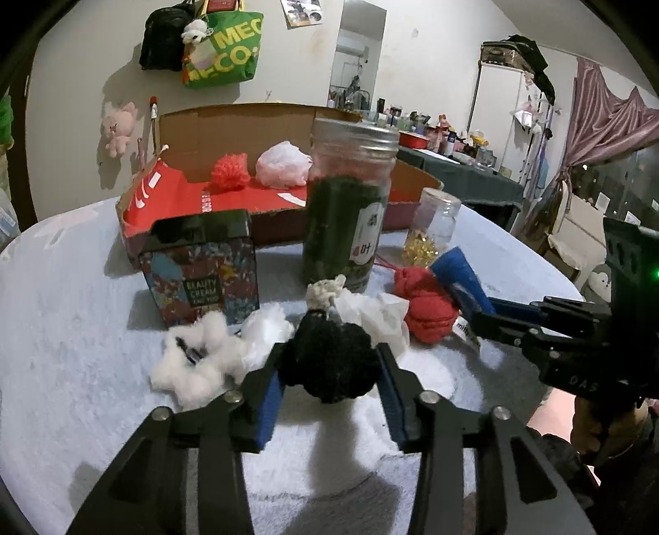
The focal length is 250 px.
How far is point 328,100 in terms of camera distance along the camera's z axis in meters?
1.116

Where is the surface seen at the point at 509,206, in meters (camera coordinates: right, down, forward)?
(1.267, -0.559, 1.397)

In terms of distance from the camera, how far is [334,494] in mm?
87

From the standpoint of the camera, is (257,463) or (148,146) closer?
(257,463)

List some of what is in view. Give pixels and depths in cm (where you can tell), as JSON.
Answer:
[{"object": "cream scrunchie", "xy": [325, 290], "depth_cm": 15.6}, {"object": "white puff", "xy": [282, 165], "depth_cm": 34.3}, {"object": "red mesh ball", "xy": [229, 171]}, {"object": "black fluffy scrunchie", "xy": [330, 362], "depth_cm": 10.0}, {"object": "white fluffy scrunchie", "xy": [194, 362]}, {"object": "dark patterned box", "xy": [202, 268], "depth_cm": 12.7}]

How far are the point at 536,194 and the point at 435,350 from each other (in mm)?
2653

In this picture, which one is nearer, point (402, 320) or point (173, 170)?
point (402, 320)

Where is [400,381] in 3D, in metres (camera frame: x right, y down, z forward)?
(0.026, 0.035, 0.086)

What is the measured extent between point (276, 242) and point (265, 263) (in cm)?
3.4

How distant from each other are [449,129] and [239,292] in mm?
1910

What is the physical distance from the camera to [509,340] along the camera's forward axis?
13.2cm

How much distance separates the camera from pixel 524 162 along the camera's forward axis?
1.473 m

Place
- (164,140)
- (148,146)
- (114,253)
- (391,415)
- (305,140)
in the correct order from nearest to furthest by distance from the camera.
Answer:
(391,415) → (114,253) → (164,140) → (305,140) → (148,146)

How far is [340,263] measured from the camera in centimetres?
17.4

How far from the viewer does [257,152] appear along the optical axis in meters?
0.395

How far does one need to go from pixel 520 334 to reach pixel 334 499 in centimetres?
14.4

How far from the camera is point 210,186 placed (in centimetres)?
36.4

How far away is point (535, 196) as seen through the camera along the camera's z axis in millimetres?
1751
